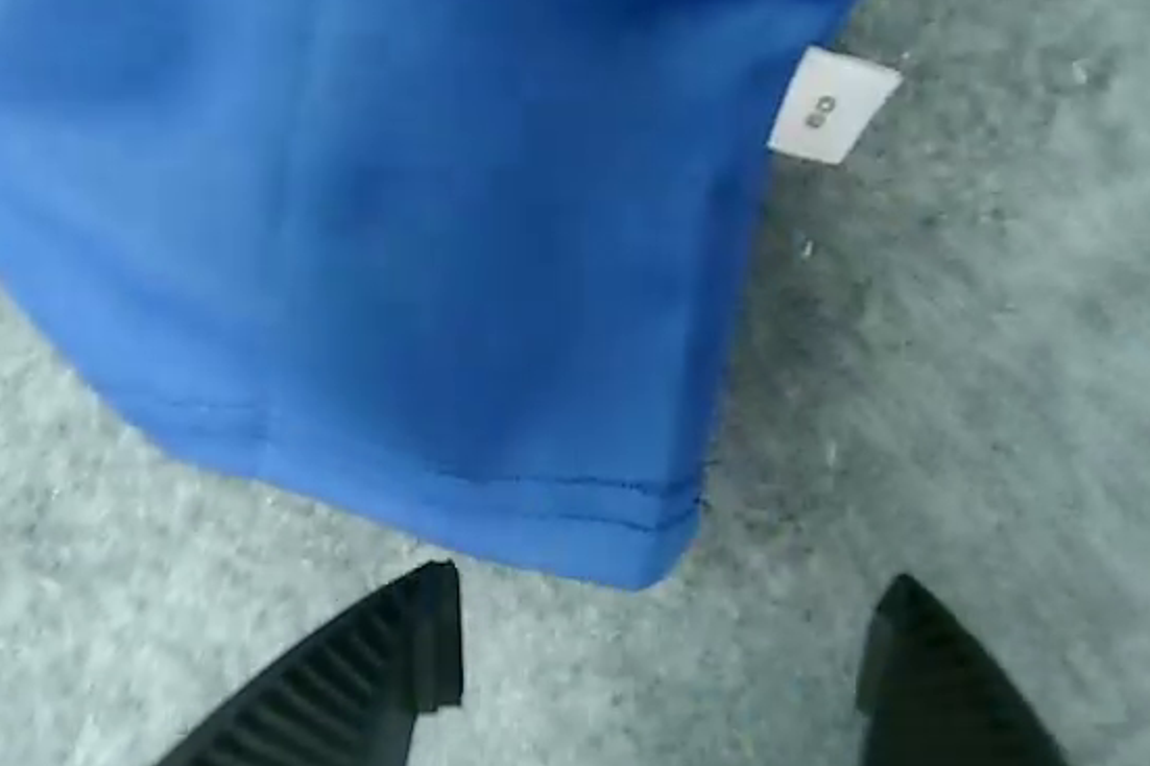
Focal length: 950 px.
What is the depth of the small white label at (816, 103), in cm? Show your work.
Physical size ≈ 1.2 cm
Endpoints: (788, 92), (868, 124)
Size in pixels = √((868 - 788)² + (124 - 92)²) = 86 px
Depth = focal length × physical size / size in pixels = 950 × 1.2 / 86 = 13.3 cm
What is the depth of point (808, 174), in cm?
13.5
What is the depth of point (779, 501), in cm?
15.2
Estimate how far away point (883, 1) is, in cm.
12.6
